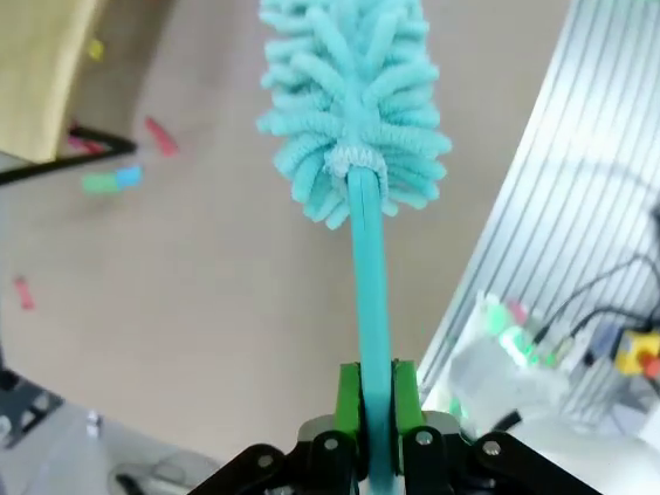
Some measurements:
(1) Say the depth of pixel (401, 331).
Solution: Roughly 49.2 cm
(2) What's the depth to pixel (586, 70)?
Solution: Roughly 52.2 cm
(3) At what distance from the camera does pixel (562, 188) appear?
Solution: Roughly 57.0 cm
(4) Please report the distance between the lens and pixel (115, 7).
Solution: Roughly 39.1 cm
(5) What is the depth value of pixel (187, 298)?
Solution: Roughly 48.4 cm
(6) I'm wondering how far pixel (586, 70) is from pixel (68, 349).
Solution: Roughly 86.1 cm
